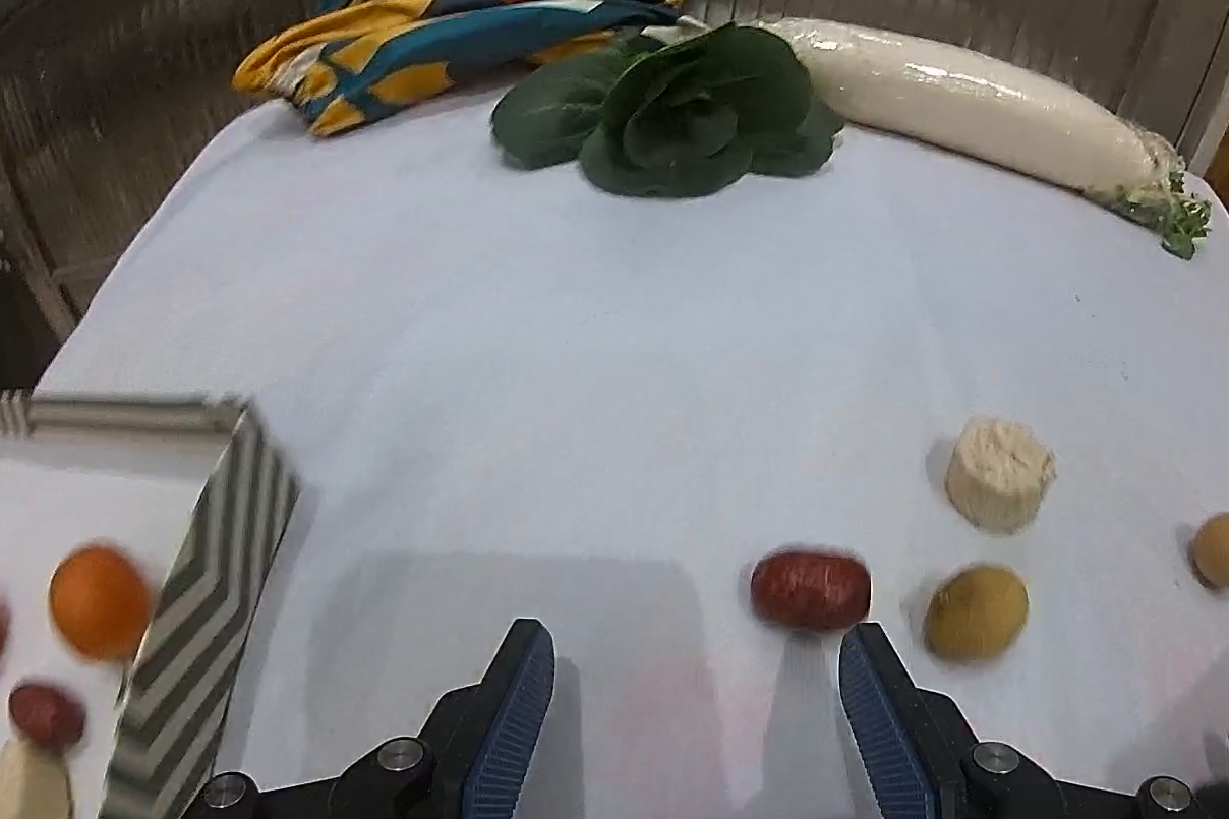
Operator: Find the depth of the red date @ (801, 587).
A. 23 inches
B. 5 inches
C. 47 inches
D. 11 inches
Robot: B
Operator: What is the longest measurement of the red date @ (801, 587), in inches? Round it.
Robot: 1 inch
